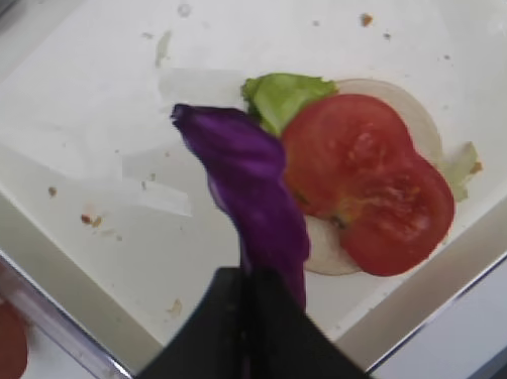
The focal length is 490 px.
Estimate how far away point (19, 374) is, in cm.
21.9
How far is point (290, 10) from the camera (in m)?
0.223
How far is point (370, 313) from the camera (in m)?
0.254
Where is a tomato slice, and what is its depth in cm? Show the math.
Position in the image: (357, 175)
Opposite edges: (309, 105), (420, 261)
Size in pixels = √((420 - 309)² + (261 - 105)²) = 191 px
True size ≈ 8.9 cm
Depth = focal length × true size / size in pixels = 490 × 8.9 / 191 = 22.8 cm
